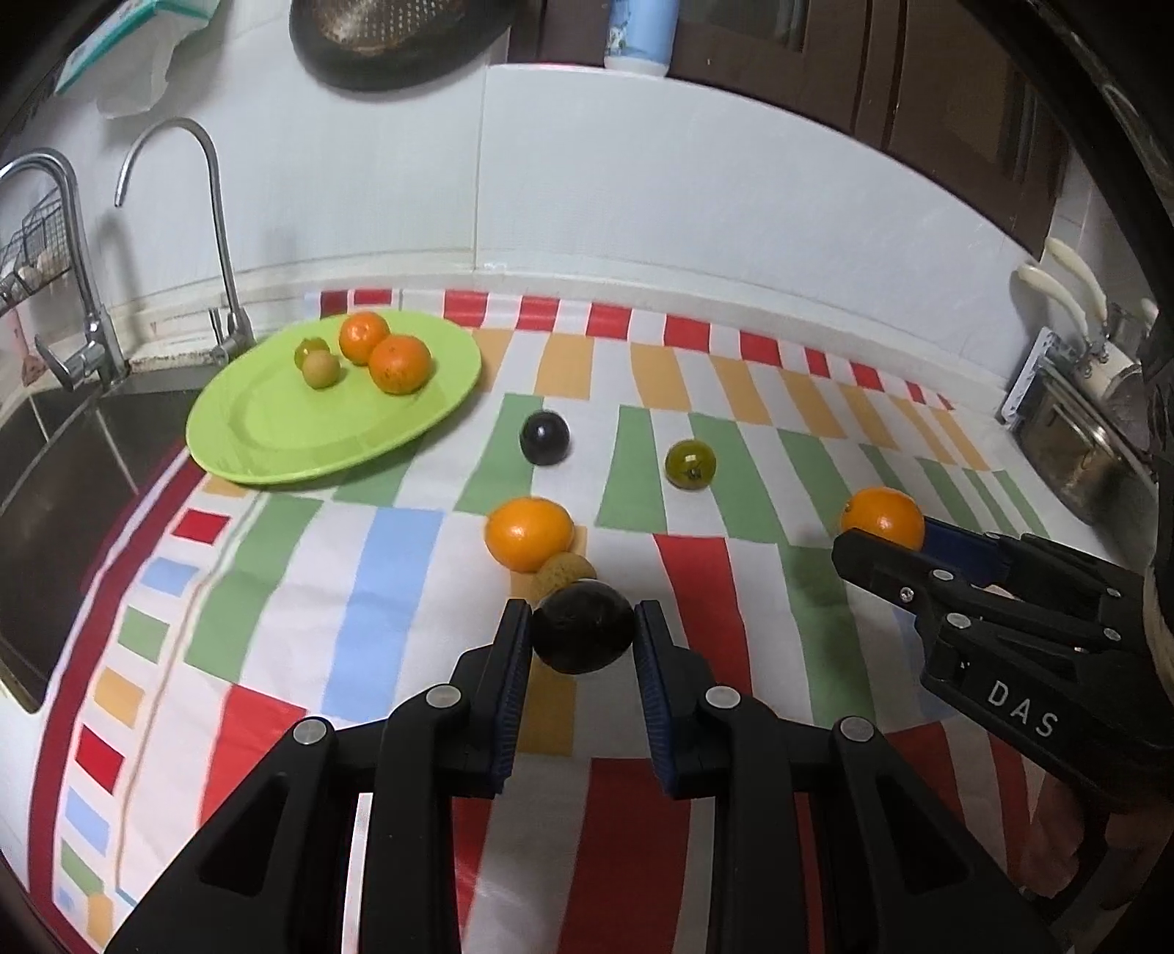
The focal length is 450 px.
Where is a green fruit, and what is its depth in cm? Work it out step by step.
Pixel: (690, 461)
Edges: (664, 464), (716, 464)
Size in the image = 716 - 664 = 52 px
True size ≈ 2.9 cm
Depth = focal length × true size / size in the image = 450 × 2.9 / 52 = 25.1 cm
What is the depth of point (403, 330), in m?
0.325
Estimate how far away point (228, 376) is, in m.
0.262
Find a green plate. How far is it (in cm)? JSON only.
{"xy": [258, 425], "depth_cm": 24.1}
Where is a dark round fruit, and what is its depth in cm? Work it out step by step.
Pixel: (585, 624)
Edges: (538, 655), (626, 599)
Size in the image = √((626 - 538)² + (655 - 599)²) = 104 px
True size ≈ 2.7 cm
Depth = focal length × true size / size in the image = 450 × 2.7 / 104 = 11.7 cm
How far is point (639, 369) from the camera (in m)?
0.342
